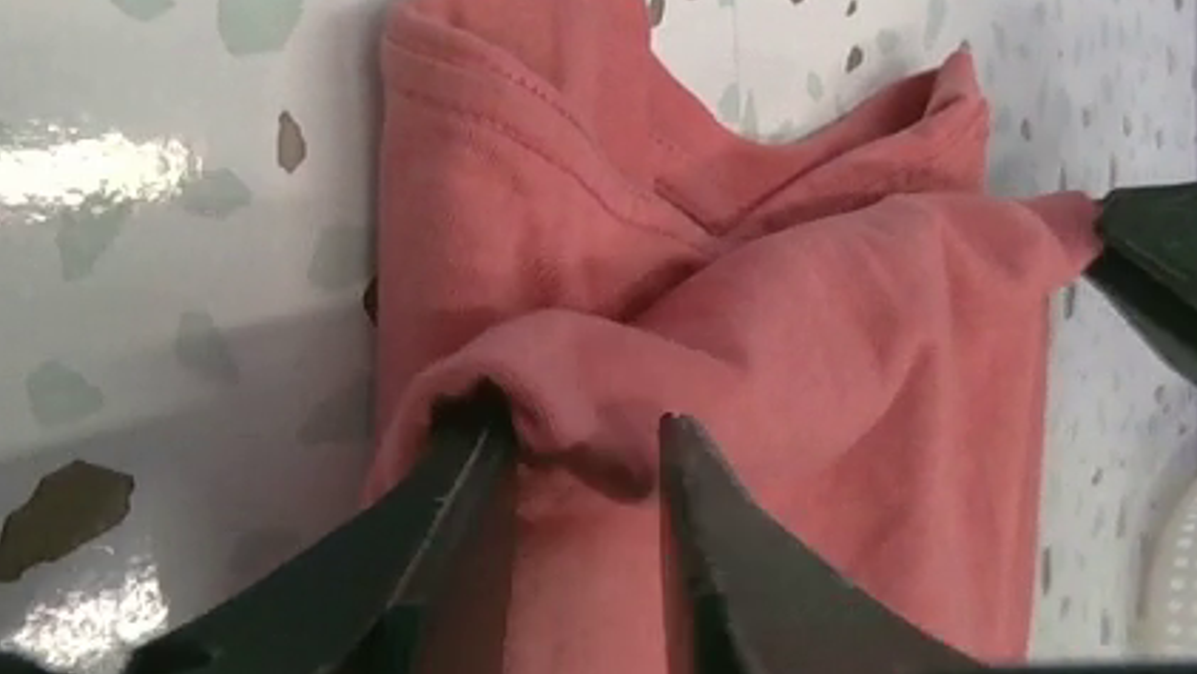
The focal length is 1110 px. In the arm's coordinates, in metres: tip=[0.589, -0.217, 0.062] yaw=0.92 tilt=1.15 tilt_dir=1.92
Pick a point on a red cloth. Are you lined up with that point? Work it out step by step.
Red cloth: at (825, 294)
Going straight down, the gripper lands at: (582, 428)
Error right in the image ≈ 0.063 m
Error up in the image ≈ 0.018 m
Image right, in the arm's axes = (cos(yaw), sin(yaw)) = (cos(0.92), sin(0.92)) = (0.606, 0.796)
Image up, in the arm's axes = (-sin(yaw), cos(yaw)) = (-0.796, 0.606)
Move = error right * image right + error up * image up = 0.063 * (0.606, 0.796) + 0.018 * (-0.796, 0.606) = (0.024, 0.061) m
New position = tip + move = (0.589, -0.217) + (0.024, 0.061) = (0.613, -0.156) m
Distance to move = sqrt(0.024^2 + 0.061^2) = 0.066 m
Lined up (within 0.02 m)? 0.066 >= 0.02, so no
